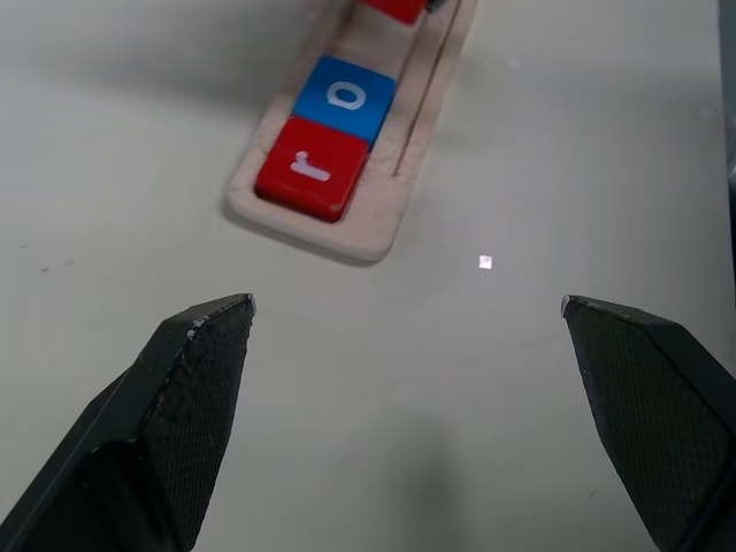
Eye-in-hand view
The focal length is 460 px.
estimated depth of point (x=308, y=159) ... 15 centimeters
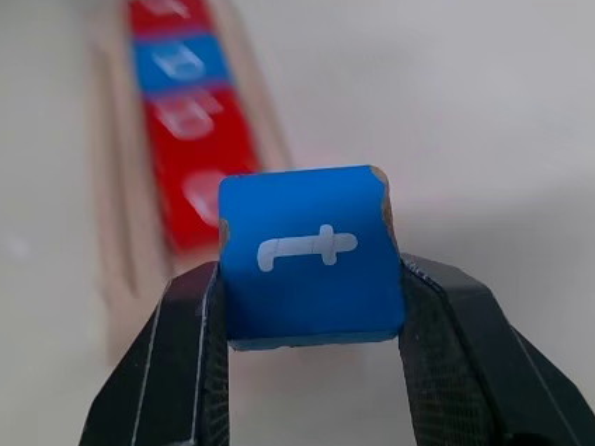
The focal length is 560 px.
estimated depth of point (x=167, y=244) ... 16 centimeters
